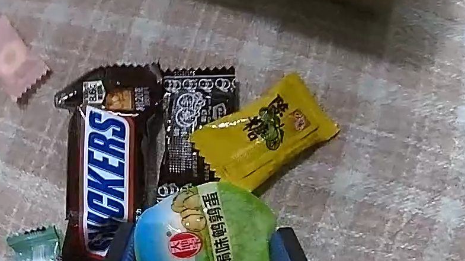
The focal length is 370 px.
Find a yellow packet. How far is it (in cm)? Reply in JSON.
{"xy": [250, 144], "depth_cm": 12.3}
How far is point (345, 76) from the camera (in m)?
0.13
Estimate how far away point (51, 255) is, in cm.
13.0
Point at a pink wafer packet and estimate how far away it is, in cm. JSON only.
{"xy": [3, 50], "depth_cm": 15.4}
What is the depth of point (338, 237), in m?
0.12
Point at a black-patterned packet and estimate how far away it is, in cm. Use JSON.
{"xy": [198, 95], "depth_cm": 13.2}
